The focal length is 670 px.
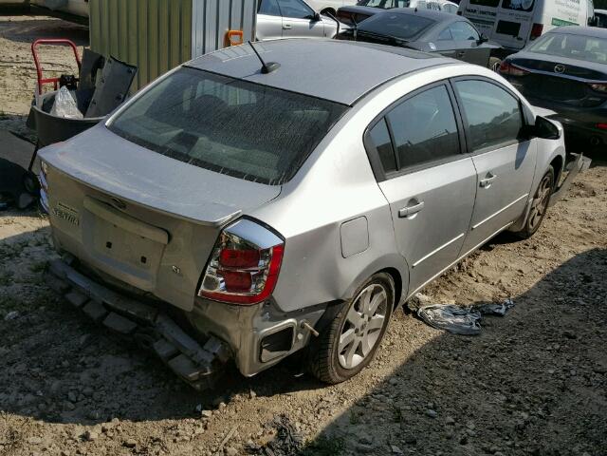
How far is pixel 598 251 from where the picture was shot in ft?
18.7

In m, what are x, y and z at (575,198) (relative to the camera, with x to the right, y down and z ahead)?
(2.92, -0.32, 7.14)

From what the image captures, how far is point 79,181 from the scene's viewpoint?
10.2 ft

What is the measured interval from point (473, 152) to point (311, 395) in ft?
6.20

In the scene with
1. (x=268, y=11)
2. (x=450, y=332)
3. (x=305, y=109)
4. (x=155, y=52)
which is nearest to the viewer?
(x=305, y=109)

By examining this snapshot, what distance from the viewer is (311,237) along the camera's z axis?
9.84 feet

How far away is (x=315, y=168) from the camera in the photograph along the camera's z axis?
318 centimetres

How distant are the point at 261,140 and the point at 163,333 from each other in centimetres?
108

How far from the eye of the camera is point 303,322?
3.14 m

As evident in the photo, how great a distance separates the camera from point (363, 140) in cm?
341

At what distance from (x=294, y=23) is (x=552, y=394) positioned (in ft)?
31.1

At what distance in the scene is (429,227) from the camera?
3857 mm

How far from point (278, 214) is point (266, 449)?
111 cm

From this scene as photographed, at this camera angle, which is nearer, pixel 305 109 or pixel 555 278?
pixel 305 109

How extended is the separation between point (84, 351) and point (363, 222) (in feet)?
5.55

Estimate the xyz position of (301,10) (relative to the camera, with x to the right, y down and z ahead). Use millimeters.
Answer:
(-43, -3961, 12156)

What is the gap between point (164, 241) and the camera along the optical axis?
2979 millimetres

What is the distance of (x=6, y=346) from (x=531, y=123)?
3.95 m

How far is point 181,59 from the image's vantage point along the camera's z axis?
6.71 meters

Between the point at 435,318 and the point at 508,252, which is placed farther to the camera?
the point at 508,252

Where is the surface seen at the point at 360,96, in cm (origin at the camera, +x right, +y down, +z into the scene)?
(31, -70, 354)

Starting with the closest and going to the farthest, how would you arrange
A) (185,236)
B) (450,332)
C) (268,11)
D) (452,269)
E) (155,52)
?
(185,236), (450,332), (452,269), (155,52), (268,11)

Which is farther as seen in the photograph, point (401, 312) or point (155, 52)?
point (155, 52)
